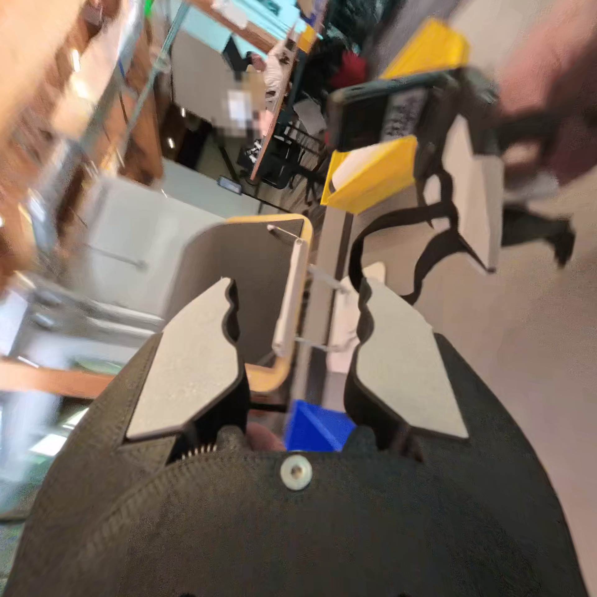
Find the depth of the spot at pixel [459, 311].
A. 0.18 m B. 0.62 m C. 0.33 m
C. 0.33 m
How do the spot at pixel [102, 239] and the spot at pixel [539, 191] compare, which is closer to the camera?
A. the spot at pixel [539, 191] B. the spot at pixel [102, 239]
A. the spot at pixel [539, 191]
Give the 3D distance separating the spot at pixel [146, 191] and the spot at pixel [126, 114].
A. 3.03 m B. 1.45 m
B. 1.45 m
